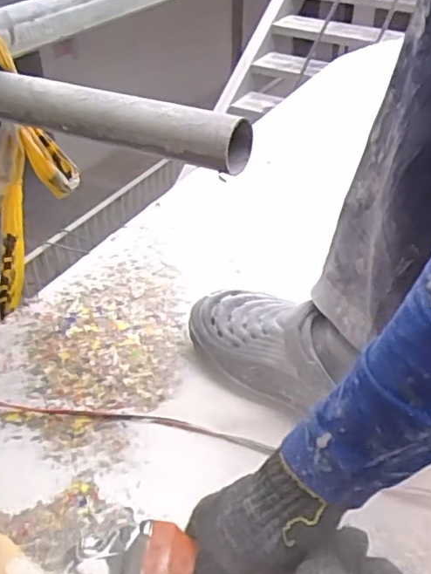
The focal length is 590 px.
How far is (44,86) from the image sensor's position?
1.743ft

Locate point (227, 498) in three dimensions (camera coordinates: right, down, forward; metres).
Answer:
(0.009, 0.148, 0.431)

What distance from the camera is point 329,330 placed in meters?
0.59

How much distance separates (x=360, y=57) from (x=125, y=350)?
1.24 meters

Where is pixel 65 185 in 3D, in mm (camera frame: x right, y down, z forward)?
(-164, -112, 649)

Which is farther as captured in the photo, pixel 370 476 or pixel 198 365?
pixel 198 365

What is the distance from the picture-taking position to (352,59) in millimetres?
1574

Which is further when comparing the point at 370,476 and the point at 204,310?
the point at 204,310

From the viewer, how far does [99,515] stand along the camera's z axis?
569mm

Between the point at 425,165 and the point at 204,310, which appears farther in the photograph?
the point at 204,310

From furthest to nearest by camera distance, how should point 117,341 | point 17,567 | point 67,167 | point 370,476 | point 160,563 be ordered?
point 117,341 > point 67,167 > point 17,567 > point 160,563 > point 370,476

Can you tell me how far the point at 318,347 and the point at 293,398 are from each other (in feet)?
0.27

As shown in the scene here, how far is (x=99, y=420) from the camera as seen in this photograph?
2.132 ft

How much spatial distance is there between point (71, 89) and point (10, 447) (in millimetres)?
359

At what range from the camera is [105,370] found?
2.312 ft

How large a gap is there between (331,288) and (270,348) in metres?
0.10

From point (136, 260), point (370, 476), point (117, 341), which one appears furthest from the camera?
point (136, 260)

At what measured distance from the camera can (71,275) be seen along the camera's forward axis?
0.83 meters

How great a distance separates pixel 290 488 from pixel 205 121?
0.909 ft

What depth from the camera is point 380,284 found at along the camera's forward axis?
0.52 meters

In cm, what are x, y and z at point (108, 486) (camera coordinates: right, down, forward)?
(-10.2, 19.0, 59.1)

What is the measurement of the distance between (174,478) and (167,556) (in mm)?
161

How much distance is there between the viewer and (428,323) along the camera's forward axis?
33.2 centimetres
